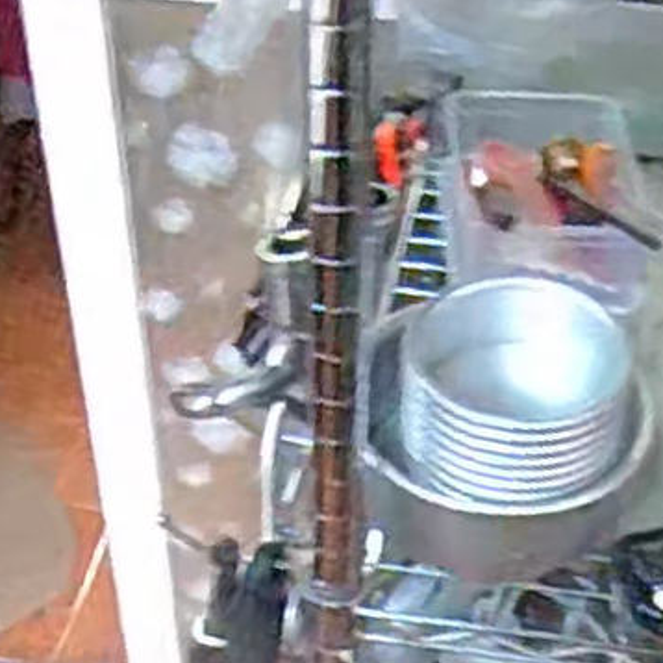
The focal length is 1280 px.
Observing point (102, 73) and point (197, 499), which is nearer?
point (102, 73)

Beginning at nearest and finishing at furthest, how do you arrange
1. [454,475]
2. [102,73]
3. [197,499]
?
[454,475] < [102,73] < [197,499]

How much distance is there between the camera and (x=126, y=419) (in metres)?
1.489

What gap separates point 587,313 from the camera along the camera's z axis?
66.1 cm

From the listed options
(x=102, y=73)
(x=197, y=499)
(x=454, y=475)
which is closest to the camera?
(x=454, y=475)

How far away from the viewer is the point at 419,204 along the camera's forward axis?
932mm

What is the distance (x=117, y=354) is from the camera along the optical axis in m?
1.426

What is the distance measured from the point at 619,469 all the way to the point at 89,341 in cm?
88.5

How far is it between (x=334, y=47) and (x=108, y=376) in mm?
1032

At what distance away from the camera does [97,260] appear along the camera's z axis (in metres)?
1.349

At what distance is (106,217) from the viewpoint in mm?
1318

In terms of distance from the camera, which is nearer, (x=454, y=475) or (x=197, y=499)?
(x=454, y=475)

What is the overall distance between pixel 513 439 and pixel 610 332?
0.253 ft

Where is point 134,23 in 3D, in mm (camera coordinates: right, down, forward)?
(-177, -279, 1192)

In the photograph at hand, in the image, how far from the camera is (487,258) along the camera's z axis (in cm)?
76.4

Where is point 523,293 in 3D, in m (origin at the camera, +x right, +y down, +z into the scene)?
(0.100, -0.020, 0.662)

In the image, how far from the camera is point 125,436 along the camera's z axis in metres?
1.501

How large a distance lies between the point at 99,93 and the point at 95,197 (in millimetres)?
116

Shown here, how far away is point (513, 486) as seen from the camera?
65.2cm

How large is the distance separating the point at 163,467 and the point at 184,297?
247 millimetres

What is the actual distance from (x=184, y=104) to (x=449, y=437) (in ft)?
2.244

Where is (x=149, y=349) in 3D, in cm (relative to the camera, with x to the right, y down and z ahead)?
(-19.6, 2.0, 141.4)
